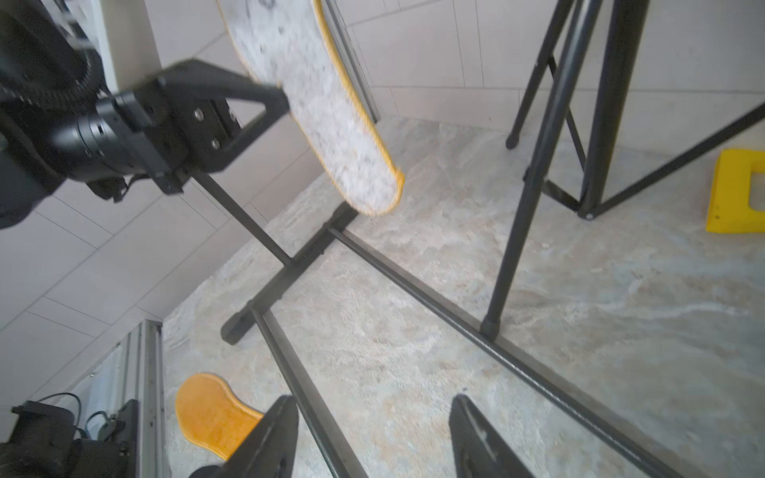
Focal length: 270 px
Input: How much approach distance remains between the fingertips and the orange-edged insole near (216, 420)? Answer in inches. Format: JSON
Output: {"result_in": 7.0}
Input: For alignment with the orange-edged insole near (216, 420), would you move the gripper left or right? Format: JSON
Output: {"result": "left"}
